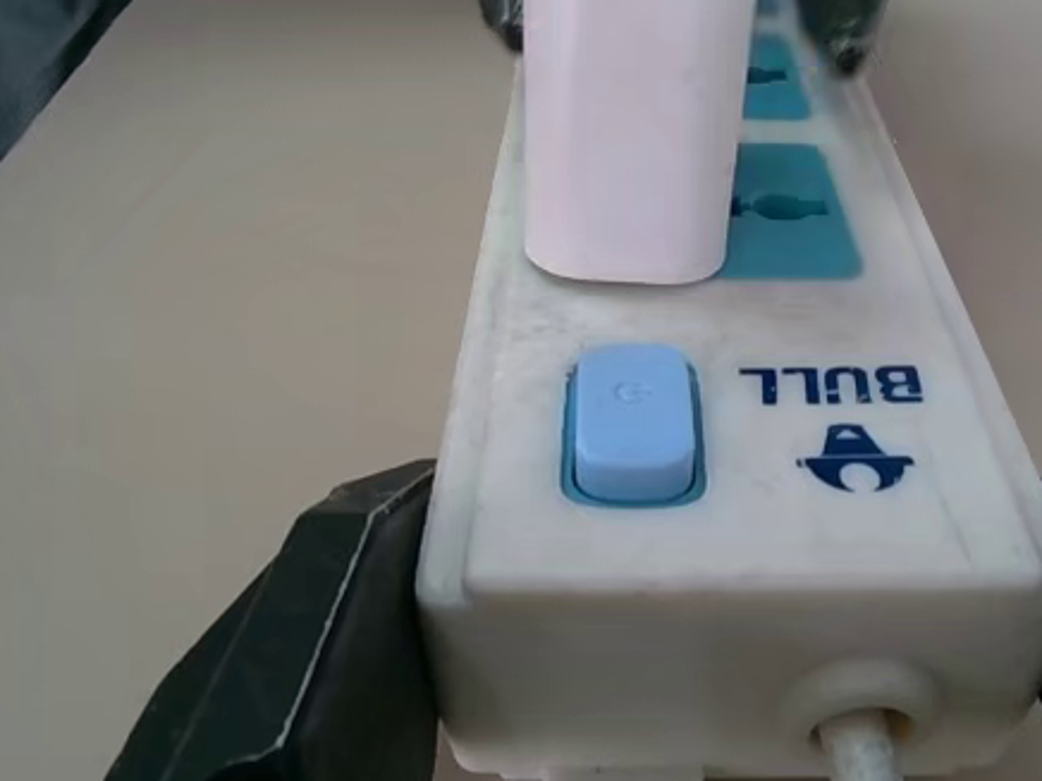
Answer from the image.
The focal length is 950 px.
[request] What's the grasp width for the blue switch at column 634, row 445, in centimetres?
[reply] 1.1cm.
